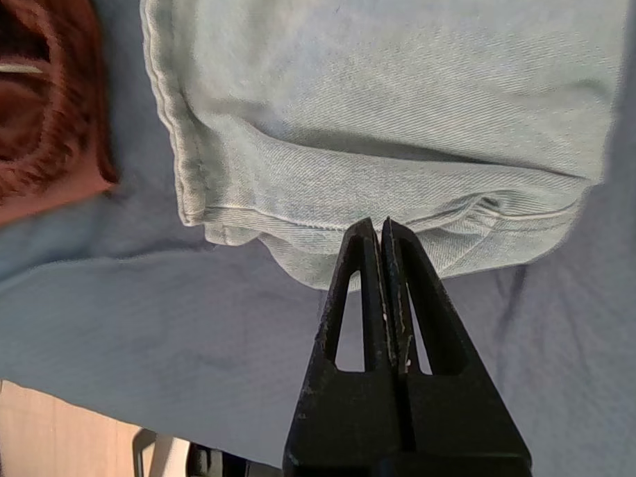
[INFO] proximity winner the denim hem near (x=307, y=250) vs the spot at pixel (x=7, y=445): The denim hem near (x=307, y=250).
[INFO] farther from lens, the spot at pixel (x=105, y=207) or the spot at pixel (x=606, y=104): The spot at pixel (x=105, y=207).
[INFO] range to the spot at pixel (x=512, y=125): 22.3 centimetres.
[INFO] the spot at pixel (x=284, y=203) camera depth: 25.8 centimetres.
